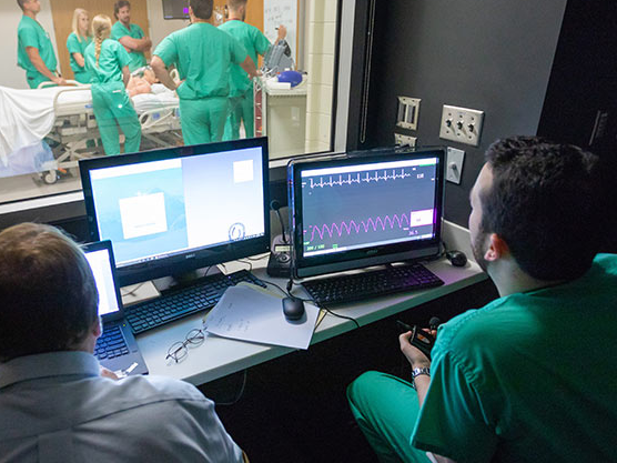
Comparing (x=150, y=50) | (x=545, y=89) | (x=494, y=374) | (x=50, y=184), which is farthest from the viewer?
(x=150, y=50)

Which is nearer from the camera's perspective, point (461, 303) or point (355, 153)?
point (355, 153)

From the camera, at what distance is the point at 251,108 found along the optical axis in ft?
13.0

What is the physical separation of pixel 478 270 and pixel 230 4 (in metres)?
3.17

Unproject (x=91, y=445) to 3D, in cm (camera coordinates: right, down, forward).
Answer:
(-27, 26, 55)

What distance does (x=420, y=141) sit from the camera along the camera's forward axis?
195 cm

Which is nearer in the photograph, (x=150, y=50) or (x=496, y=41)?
(x=496, y=41)

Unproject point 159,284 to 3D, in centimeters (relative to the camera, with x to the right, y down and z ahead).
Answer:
(-49, 17, 149)

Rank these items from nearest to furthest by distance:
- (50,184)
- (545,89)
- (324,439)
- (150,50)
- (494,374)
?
(494,374), (545,89), (324,439), (50,184), (150,50)

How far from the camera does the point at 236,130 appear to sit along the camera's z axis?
398 centimetres

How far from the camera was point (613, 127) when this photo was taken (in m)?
1.81

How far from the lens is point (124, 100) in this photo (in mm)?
3756

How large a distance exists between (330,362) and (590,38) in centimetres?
153

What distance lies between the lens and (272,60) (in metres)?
4.38

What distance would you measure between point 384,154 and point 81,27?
4.22 m

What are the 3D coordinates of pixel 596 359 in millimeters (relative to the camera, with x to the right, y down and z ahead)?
(501, 224, 848)

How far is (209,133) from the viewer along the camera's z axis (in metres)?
3.65

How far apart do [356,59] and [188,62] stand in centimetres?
180

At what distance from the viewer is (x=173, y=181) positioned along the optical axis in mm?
1367

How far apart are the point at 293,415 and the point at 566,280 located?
1279mm

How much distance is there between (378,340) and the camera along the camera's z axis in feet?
6.97

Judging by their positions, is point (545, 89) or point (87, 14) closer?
point (545, 89)

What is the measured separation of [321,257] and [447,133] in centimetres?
71
